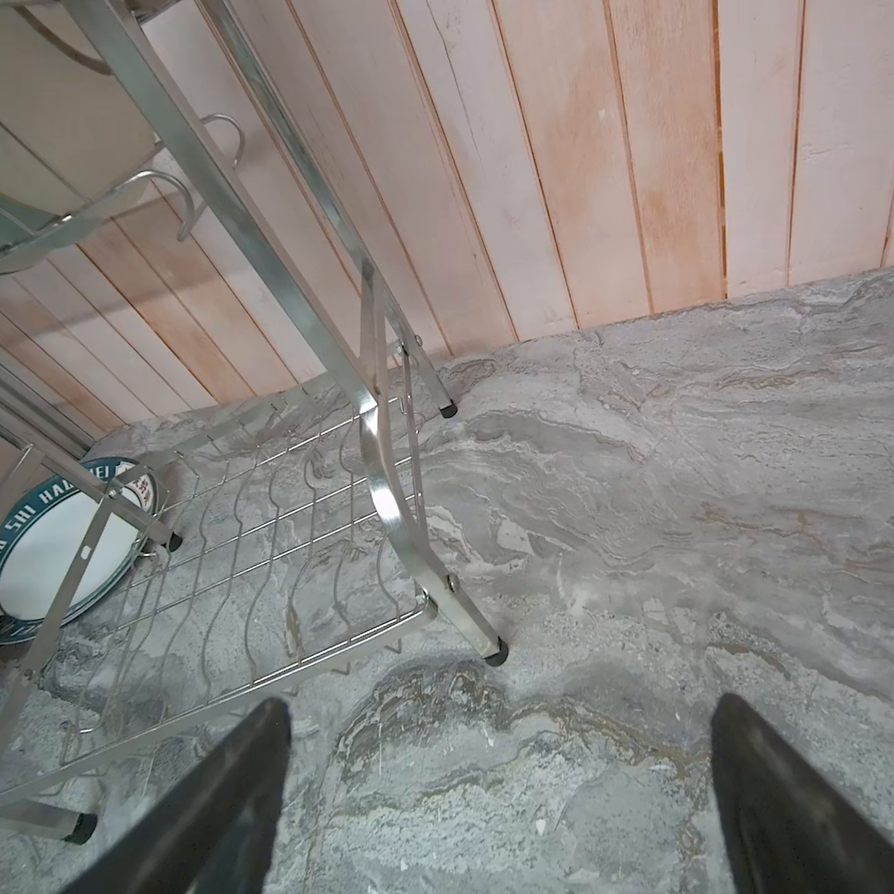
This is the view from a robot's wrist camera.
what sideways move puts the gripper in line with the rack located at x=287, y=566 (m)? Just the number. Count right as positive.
-0.195
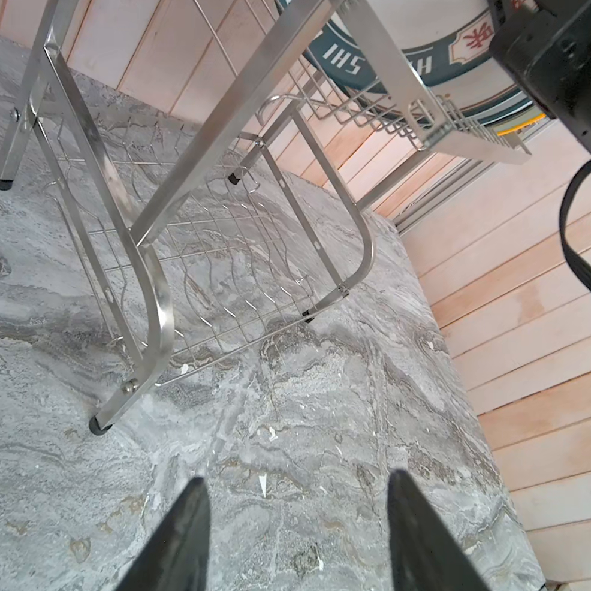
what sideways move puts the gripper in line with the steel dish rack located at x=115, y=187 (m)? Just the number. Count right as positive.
-0.118
